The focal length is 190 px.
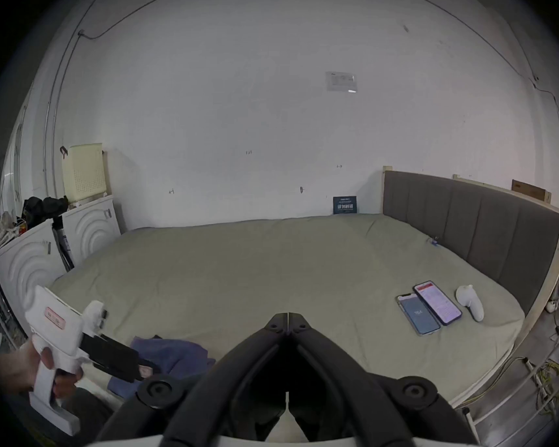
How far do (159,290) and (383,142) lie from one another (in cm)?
153.5

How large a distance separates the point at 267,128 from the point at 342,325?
1.177m

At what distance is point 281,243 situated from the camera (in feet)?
2.701

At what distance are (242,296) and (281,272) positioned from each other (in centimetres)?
15.9

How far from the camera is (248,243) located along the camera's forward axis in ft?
2.804

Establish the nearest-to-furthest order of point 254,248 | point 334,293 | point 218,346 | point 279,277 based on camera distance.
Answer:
point 218,346 → point 334,293 → point 279,277 → point 254,248

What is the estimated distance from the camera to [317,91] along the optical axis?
1045 millimetres

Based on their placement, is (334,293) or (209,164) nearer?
(334,293)

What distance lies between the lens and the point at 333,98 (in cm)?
105.5

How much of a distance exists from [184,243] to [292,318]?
0.972 m

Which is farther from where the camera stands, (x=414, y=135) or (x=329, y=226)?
(x=414, y=135)

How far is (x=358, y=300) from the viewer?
1.390 feet

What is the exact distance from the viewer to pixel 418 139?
1095mm

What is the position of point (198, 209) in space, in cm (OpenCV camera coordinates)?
(-59.5, -11.0, 128.7)

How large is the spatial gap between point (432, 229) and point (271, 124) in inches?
43.52

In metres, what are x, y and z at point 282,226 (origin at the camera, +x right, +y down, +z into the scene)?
(0.019, 0.016, 1.056)

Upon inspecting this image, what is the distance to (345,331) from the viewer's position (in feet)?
1.121

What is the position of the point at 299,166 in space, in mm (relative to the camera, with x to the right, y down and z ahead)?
(133, -383, 1200)

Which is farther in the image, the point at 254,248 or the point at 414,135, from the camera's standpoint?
the point at 414,135

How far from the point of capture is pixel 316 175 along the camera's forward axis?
3.985 ft

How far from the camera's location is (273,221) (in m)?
1.164

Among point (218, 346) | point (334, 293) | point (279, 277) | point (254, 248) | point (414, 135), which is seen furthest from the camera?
point (414, 135)

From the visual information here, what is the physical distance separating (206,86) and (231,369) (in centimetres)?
150.7
